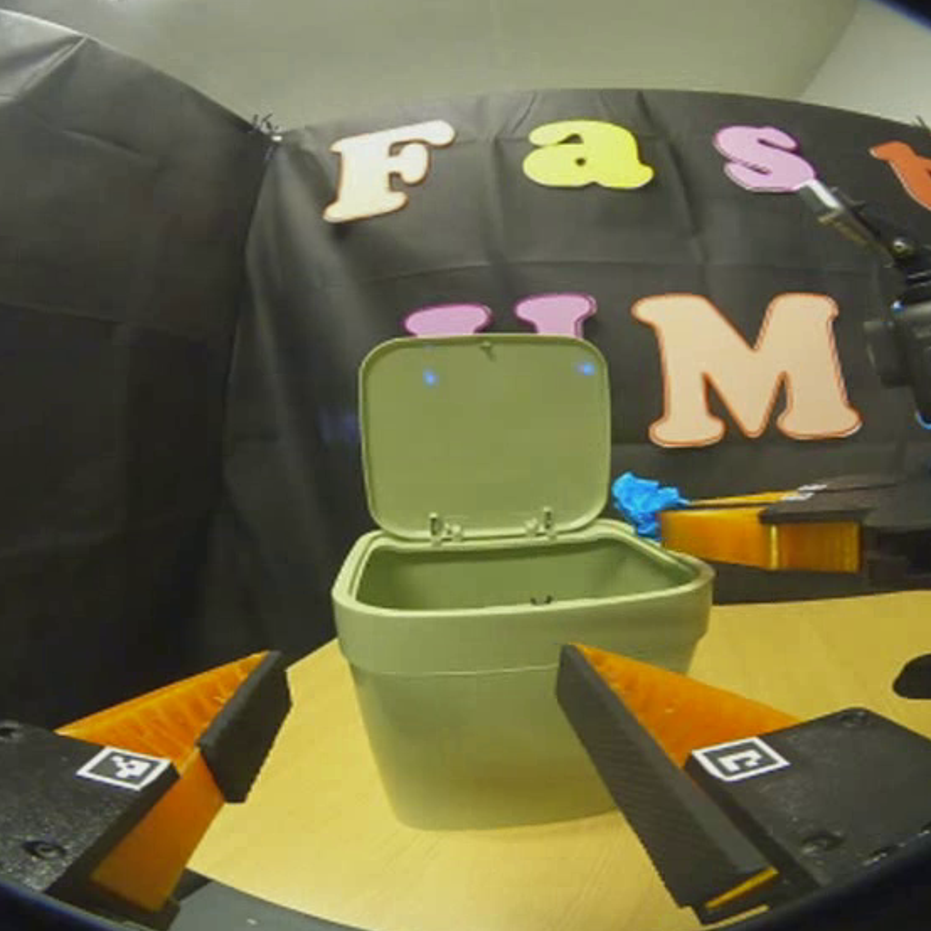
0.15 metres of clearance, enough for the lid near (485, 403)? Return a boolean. false
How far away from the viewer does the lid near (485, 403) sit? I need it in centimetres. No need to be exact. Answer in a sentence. From the lens, the lid near (485, 403) is about 40 centimetres away.
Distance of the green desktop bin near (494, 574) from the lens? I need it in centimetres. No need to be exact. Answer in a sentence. The green desktop bin near (494, 574) is at a depth of 44 centimetres.
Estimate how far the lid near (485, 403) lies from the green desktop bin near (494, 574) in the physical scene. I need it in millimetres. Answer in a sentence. The straight-line distance between the green desktop bin near (494, 574) and the lid near (485, 403) is 166 millimetres.
